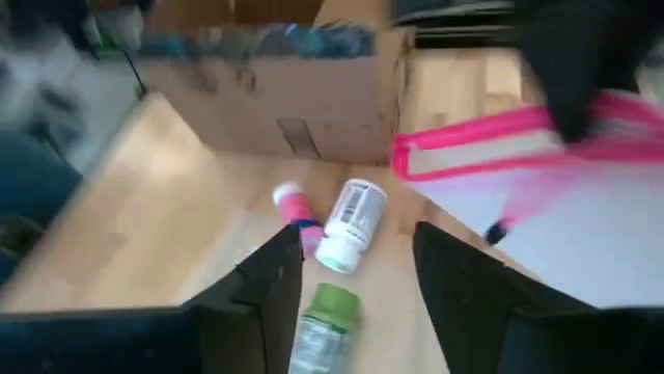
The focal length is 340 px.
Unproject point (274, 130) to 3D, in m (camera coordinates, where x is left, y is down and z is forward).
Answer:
(0.070, -0.069, 0.419)

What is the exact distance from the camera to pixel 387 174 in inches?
16.90

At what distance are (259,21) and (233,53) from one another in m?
0.285

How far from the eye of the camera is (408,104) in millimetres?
487

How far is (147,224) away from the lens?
470 mm

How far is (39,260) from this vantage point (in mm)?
476

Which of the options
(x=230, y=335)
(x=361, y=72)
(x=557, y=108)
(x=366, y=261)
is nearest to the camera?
(x=230, y=335)

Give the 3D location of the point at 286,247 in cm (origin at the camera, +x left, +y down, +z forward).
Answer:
(1.1, 1.5, 8.3)

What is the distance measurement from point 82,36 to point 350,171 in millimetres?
710

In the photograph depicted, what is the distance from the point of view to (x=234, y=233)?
0.431m

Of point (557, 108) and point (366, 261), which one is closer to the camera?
point (557, 108)

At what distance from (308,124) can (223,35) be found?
126 millimetres

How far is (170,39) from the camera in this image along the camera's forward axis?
1.133ft

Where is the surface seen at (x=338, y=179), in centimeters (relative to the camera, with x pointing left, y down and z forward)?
(-1.1, -0.8, 44.2)

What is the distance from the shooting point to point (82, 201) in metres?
0.527

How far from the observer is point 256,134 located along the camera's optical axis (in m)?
0.441

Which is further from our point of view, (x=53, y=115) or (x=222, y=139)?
(x=53, y=115)

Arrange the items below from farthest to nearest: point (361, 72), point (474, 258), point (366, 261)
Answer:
point (366, 261), point (361, 72), point (474, 258)

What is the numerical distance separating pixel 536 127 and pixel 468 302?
150 mm

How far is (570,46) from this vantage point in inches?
5.79

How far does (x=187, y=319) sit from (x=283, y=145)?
42.0 centimetres

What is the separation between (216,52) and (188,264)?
256 millimetres
